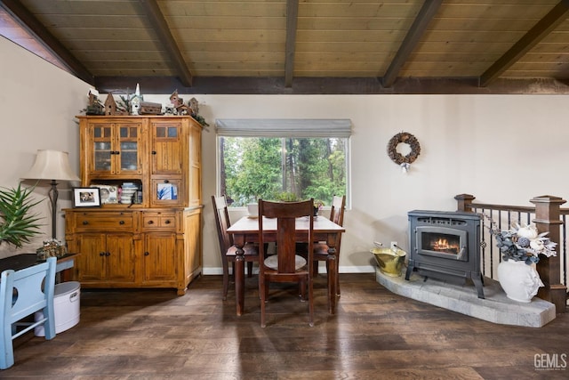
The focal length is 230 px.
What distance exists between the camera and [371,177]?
3.27 m

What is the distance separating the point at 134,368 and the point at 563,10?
475 centimetres

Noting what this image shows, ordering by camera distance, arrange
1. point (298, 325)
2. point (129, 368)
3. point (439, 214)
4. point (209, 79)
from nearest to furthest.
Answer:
1. point (129, 368)
2. point (298, 325)
3. point (439, 214)
4. point (209, 79)

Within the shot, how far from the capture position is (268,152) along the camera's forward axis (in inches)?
132

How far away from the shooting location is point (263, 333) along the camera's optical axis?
185 cm

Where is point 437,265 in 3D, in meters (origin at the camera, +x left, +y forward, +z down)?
(-1.62, 2.46, 0.80)

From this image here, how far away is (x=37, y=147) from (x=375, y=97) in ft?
13.1

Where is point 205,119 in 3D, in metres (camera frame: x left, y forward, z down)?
(1.09, 3.23, -0.97)

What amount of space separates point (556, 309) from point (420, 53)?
9.81ft

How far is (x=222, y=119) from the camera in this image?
10.5 ft

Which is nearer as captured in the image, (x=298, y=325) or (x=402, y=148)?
(x=298, y=325)

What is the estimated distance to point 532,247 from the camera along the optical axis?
6.72 ft

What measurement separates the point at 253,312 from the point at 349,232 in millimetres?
1721

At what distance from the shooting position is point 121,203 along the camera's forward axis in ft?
8.64

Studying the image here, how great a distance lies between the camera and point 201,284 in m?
2.85

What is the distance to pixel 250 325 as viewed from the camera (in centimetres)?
196

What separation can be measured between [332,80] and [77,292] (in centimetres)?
366

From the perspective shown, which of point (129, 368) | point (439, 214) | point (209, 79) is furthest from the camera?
point (209, 79)

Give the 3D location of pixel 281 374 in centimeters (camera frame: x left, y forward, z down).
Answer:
(2, 145, 114)

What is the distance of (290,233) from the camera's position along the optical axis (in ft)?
6.30

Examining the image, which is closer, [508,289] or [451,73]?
[508,289]

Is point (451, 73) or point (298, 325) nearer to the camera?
point (298, 325)

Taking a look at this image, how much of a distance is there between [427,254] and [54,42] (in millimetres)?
4797
